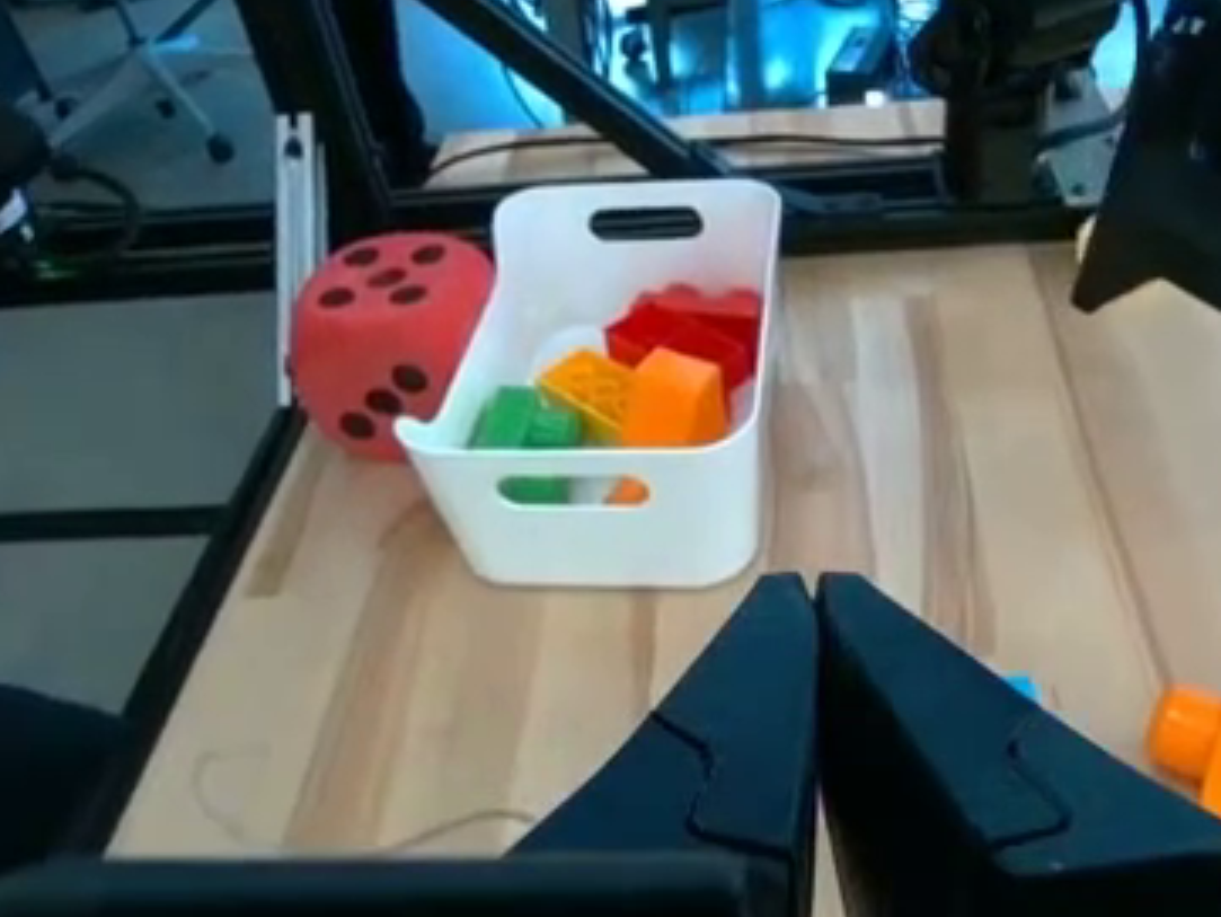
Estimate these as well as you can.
what's the real distance the red die at pixel <387, 306> to the white plastic bin at pixel <674, 539>
My estimate is 16.7 cm.
Set the gripper width for the red die at pixel <387, 306>: how wide is it?
Roughly 7.7 cm.
Estimate how far from the lens the red die at pixel <387, 306> is.
It's about 47.3 cm away.
